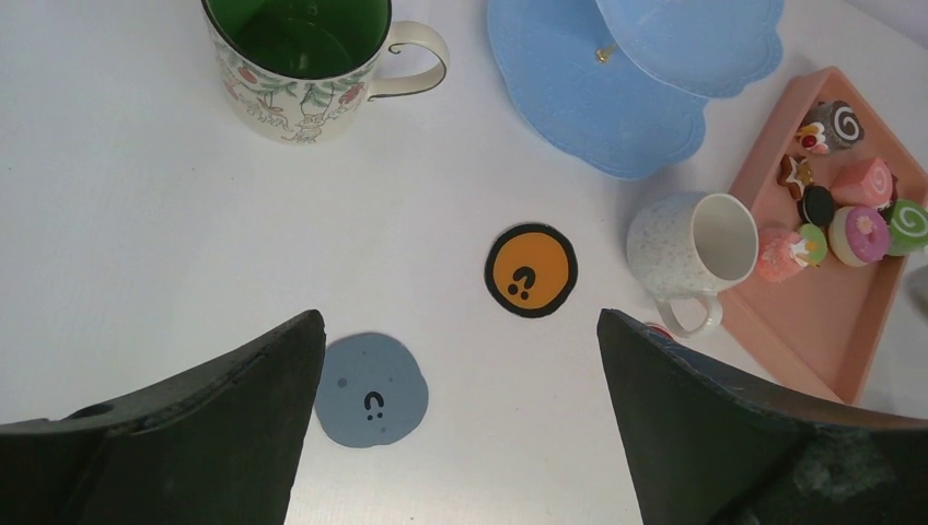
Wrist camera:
The green mug located at (298, 60) is on the left or the right of the end effector?
Answer:
left
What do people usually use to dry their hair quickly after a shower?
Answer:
A hair dryer
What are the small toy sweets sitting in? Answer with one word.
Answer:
Tray
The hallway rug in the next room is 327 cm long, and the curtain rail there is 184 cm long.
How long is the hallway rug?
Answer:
327 cm
Along the direction of approach, how far does the green mug located at (298, 60) lie ahead of the tips in centimetres? Round it.
Answer:
27cm
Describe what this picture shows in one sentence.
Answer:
Two dark gripper fingers reach over a white surface with two mugs, a blue tiered stand, two flat coaster-like pieces with simple faces, and a pink tray of small toy sweets.
